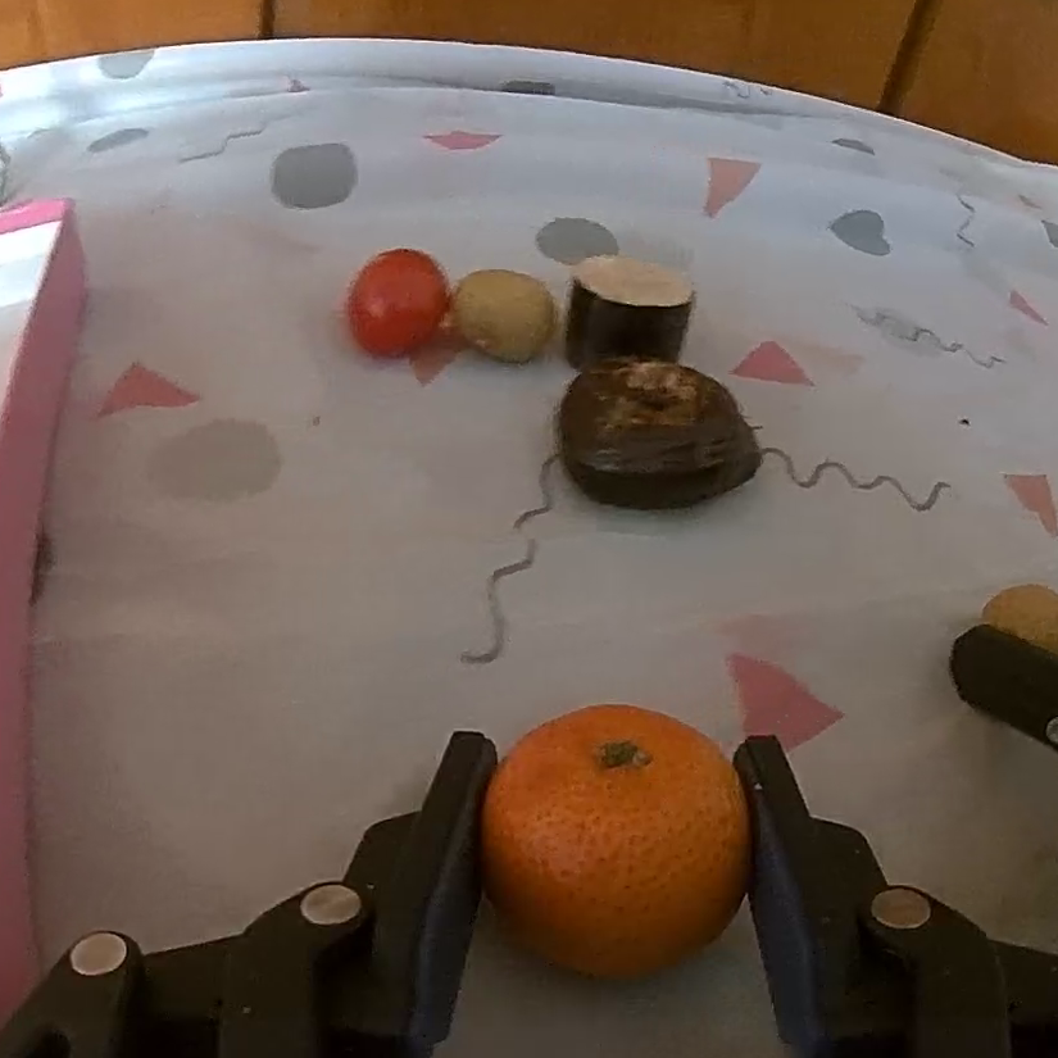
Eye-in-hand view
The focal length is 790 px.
**Question:** If you widened the canvas to add room next to the tomato located at <398, 302> on the side away from the dark cylinder located at <630, 308>, which edge would you extend, right or left?
**Answer:** Left.

**Question:** Suppose the dark cylinder located at <630, 308> is rotated so it points at the tomato located at <398, 302>. Does it then point left or right in the camera's view?
**Answer:** Left.

**Question:** Would nudging the camera rightward bring the pink-walled tray located at <16, 475> closer to the middle of the view?
**Answer:** No.

